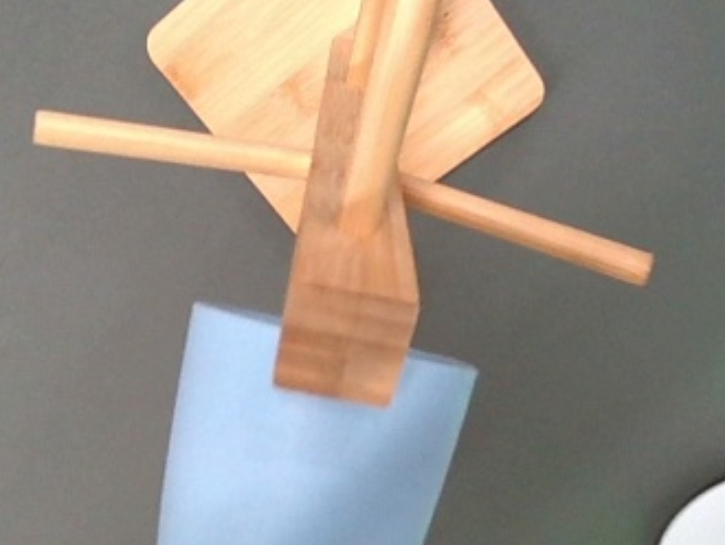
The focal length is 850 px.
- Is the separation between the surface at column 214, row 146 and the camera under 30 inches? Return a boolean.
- True
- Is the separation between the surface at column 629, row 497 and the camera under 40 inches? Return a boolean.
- True
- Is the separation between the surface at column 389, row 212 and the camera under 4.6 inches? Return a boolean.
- False
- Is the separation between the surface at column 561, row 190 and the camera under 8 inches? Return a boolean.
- False
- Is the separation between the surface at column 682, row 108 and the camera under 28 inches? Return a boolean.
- True
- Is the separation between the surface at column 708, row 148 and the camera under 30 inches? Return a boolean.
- True
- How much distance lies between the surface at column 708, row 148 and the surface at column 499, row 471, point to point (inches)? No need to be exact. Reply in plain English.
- About 10 inches, straight-line.
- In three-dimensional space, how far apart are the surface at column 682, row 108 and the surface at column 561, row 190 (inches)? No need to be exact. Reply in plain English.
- 3 inches or so.
